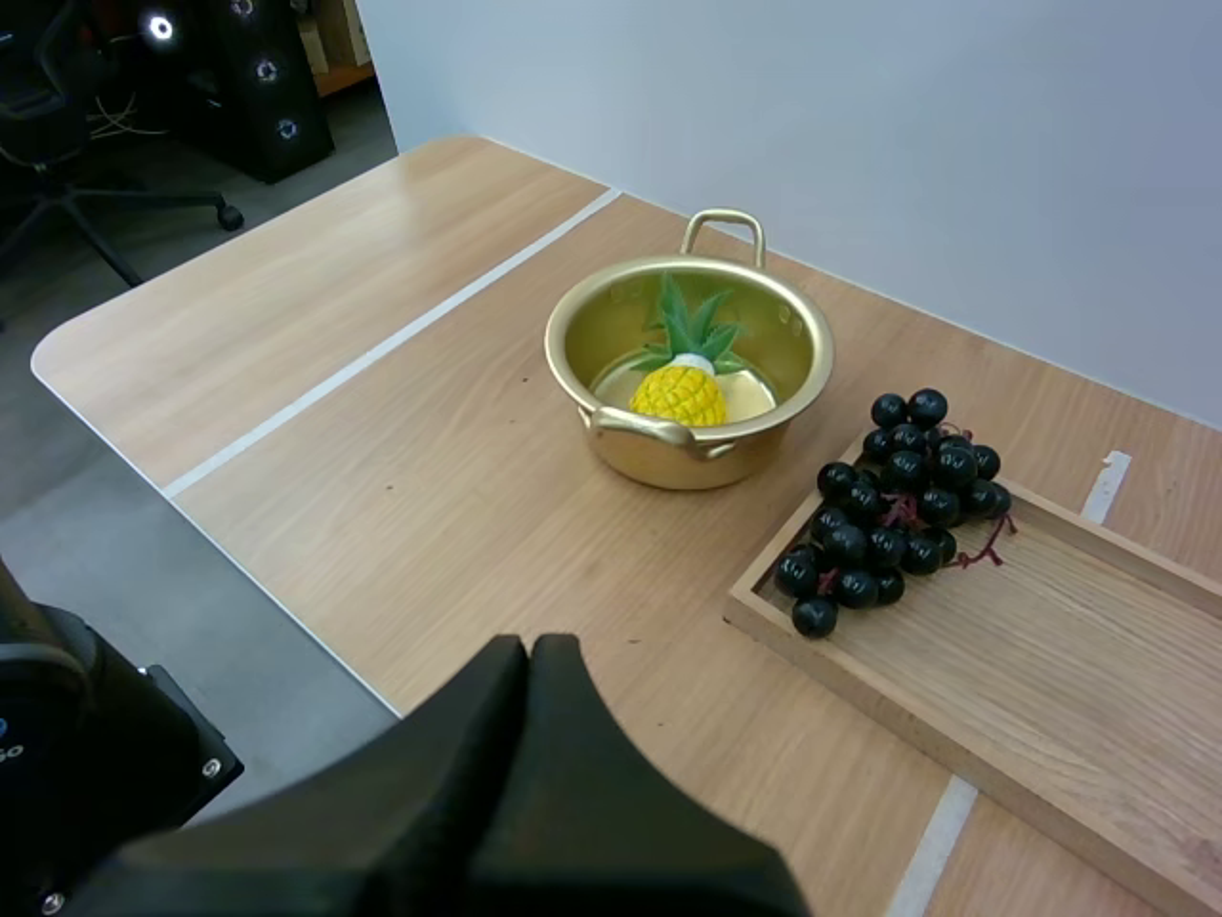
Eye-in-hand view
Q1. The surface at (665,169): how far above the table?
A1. It's 3.7 cm up.

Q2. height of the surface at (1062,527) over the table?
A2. Its height is 1.8 cm.

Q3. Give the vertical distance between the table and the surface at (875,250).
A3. Its height is 3.4 cm.

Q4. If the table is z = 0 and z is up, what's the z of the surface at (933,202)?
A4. It's 8.3 cm up.

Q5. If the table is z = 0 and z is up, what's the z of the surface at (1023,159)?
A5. Its height is 12.7 cm.

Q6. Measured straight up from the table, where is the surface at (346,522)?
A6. It's 0.0 cm up.

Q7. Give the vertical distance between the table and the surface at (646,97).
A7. It's 9.2 cm up.

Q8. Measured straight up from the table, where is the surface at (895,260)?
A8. It's 3.2 cm up.

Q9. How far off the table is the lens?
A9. It's 34.4 cm up.

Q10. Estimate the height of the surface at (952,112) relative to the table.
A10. Its height is 14.2 cm.

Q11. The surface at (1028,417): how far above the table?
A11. Its height is 0.0 cm.

